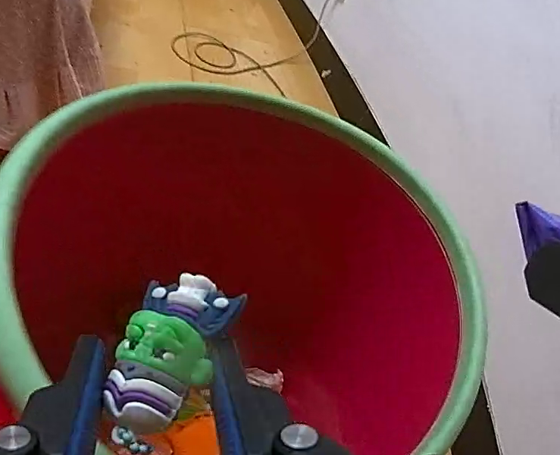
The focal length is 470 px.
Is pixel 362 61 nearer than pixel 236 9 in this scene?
Yes

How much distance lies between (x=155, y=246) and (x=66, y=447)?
0.255 meters

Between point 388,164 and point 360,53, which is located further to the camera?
point 360,53

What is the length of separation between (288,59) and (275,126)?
1.441 metres

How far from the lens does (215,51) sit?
1.468m

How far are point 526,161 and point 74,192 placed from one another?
0.883 m

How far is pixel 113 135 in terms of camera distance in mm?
230

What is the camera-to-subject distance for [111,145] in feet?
0.760

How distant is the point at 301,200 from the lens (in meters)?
0.315

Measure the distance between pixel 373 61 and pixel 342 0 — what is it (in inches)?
13.48

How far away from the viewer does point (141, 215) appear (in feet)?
0.947

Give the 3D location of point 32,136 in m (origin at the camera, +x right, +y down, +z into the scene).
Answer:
(-0.106, -0.041, 0.180)

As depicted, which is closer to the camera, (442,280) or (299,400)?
(442,280)

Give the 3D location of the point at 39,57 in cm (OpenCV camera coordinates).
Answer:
(-37.3, -28.0, 64.1)

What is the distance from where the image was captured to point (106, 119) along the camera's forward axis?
0.221 m

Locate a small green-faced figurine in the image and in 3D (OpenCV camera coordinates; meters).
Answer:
(159, 373), at (-0.027, 0.034, 0.103)

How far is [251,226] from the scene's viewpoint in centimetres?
33.4

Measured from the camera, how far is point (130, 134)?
9.46 inches
